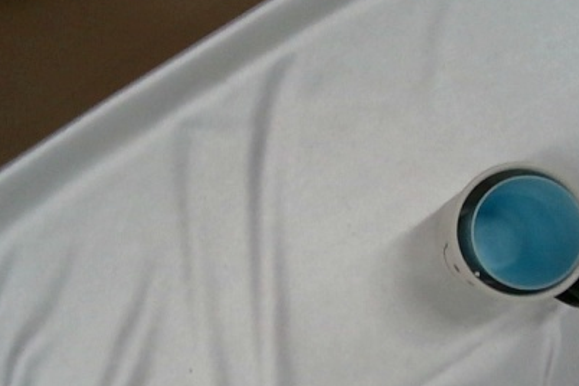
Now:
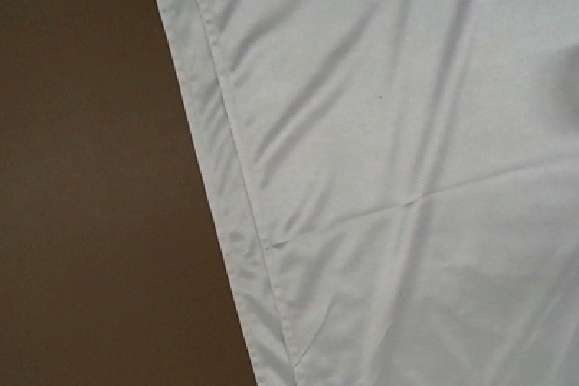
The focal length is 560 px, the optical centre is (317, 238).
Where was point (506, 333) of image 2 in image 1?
out of view
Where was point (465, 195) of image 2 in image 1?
out of view
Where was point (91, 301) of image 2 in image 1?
out of view
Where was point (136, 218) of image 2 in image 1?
out of view
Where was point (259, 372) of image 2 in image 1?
out of view
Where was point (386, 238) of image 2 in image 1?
out of view
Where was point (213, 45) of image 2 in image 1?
out of view
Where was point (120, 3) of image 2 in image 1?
out of view
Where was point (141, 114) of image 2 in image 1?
out of view
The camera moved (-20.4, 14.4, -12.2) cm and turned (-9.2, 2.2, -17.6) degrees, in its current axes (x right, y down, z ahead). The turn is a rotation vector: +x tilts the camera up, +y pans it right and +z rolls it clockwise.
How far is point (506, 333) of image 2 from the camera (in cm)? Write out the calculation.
Match in image 1: out of view, so can't triangulate
Depth ≈ 61.3 cm
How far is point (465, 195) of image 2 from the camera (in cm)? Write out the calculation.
Match in image 1: out of view, so can't triangulate
Depth ≈ 59.7 cm
